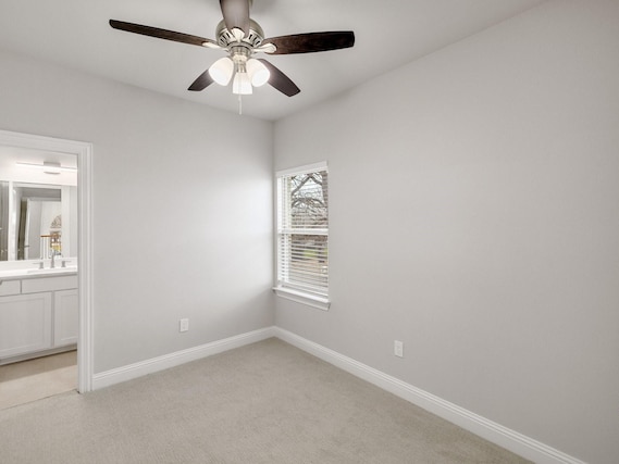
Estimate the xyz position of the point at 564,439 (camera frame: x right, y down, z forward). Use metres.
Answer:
(1.41, 1.16, 1.88)

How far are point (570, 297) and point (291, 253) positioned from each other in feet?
8.68

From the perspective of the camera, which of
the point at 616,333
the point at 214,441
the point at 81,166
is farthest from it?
the point at 81,166

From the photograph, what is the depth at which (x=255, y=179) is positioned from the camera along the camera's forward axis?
12.5 ft

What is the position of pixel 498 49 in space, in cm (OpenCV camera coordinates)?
(118, -115, 210)

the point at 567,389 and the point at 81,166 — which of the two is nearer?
the point at 567,389

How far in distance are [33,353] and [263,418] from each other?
110 inches

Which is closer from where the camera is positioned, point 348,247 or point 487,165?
point 487,165

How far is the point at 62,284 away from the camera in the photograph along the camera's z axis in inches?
138

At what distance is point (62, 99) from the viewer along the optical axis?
2.50m

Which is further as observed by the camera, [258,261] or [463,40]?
[258,261]

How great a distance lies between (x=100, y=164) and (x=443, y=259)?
2864mm

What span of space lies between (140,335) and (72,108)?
203 cm

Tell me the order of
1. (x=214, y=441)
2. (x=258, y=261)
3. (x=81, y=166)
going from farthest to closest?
(x=258, y=261) → (x=81, y=166) → (x=214, y=441)

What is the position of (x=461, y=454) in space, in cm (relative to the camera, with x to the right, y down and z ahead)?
(92, 135, 202)

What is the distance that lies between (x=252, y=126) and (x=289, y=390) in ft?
9.21

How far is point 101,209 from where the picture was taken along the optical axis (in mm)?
2706

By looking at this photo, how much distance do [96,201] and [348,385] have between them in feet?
8.76

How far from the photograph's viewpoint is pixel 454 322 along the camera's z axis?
236 cm

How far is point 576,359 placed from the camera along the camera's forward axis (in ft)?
6.07

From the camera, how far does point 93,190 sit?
8.69ft

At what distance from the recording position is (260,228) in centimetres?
388

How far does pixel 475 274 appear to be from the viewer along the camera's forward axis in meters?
2.24
